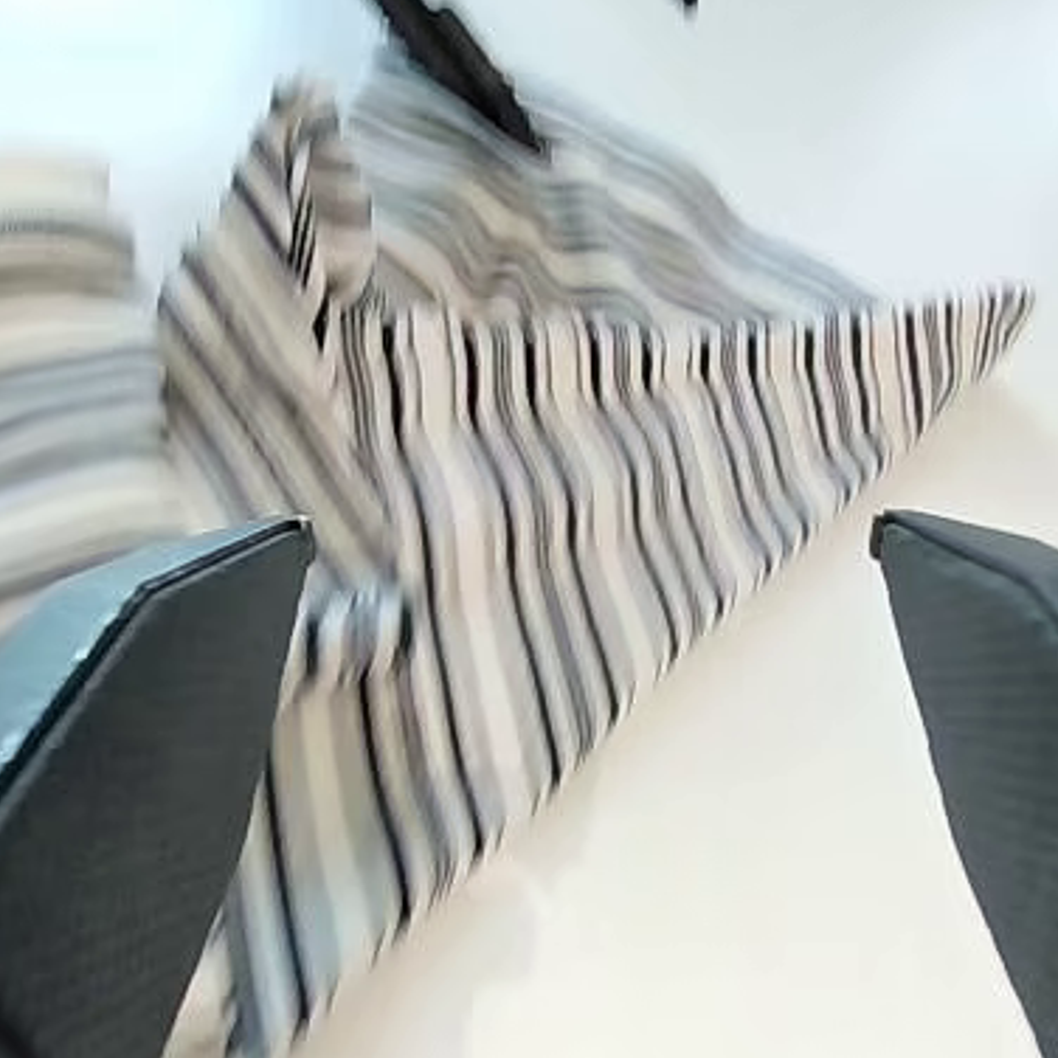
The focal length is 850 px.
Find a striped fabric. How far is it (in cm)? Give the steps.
Location: (555, 403)
Endpoints: (204, 238), (646, 691)
Apparent span = sqrt((646 - 204)^2 + (691 - 238)^2) = 633 px
Actual span ≈ 16.5 cm
Distance = focal length * actual span / apparent span = 850 * 16.5 / 633 = 22.2 cm
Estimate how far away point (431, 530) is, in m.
0.210
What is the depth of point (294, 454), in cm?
21.1
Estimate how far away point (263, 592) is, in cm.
9.2
